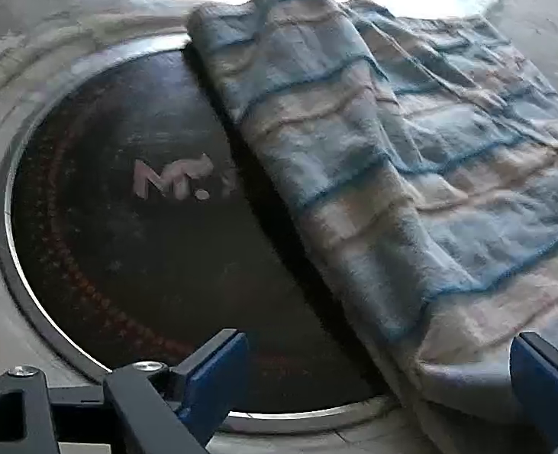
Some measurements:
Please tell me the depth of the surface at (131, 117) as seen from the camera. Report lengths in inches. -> 11.0
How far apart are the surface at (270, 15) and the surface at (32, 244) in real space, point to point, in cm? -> 17.5
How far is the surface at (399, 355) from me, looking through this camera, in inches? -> 7.5
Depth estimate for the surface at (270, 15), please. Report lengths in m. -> 0.300
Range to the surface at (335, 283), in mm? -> 216
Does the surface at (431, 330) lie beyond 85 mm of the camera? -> yep
